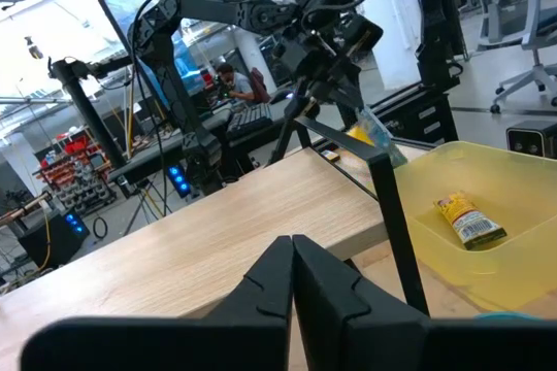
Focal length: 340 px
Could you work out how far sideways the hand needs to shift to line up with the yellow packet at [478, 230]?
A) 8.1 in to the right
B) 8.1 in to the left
A)

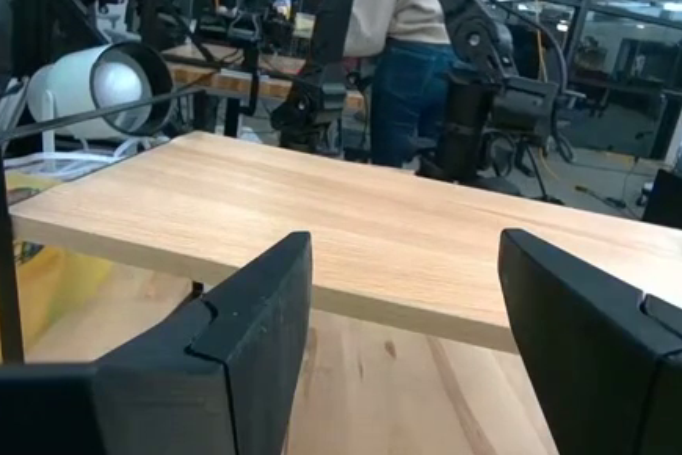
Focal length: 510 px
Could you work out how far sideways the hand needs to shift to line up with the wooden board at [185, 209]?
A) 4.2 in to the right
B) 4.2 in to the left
B)

